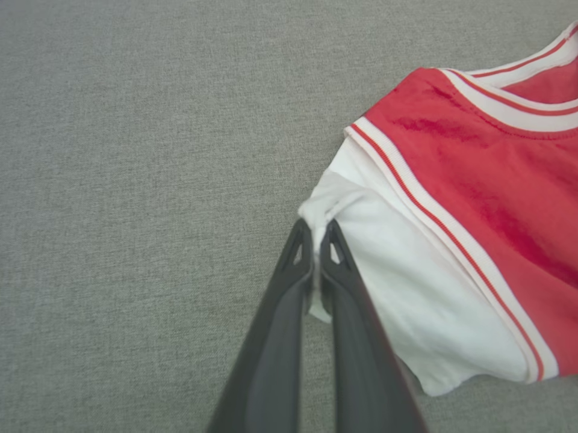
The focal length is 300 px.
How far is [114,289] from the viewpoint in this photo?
15.9 cm

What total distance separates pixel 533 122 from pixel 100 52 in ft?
1.003

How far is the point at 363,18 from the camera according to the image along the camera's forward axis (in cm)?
22.2

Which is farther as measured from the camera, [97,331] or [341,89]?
[341,89]

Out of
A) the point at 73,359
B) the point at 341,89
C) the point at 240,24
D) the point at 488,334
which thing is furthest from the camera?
the point at 240,24

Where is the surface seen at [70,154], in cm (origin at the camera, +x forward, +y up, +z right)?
(18.6, 3.9, -13.7)

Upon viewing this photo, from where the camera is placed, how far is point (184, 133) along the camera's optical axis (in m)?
0.187

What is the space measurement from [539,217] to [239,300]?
0.555ft

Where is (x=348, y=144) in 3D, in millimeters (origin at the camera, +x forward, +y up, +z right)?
(170, 43, 35)

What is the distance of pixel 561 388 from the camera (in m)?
0.142

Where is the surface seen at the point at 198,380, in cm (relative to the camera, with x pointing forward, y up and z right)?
(14.6, -8.1, -4.4)

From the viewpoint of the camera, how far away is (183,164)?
0.180m

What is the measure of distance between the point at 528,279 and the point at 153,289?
0.642 feet

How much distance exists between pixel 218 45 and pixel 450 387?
258 millimetres

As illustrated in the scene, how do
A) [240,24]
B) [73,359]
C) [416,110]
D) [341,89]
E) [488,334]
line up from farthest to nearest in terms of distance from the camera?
[240,24], [341,89], [416,110], [73,359], [488,334]

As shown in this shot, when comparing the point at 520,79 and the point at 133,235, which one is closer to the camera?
the point at 133,235

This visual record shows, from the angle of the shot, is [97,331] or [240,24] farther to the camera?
[240,24]

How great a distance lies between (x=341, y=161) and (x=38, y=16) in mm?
291

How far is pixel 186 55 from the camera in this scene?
0.692 ft

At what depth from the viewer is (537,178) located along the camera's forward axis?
0.162 meters

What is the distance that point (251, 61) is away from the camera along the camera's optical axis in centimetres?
20.6

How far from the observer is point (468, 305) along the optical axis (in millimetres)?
124

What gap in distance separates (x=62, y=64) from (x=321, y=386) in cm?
27.7
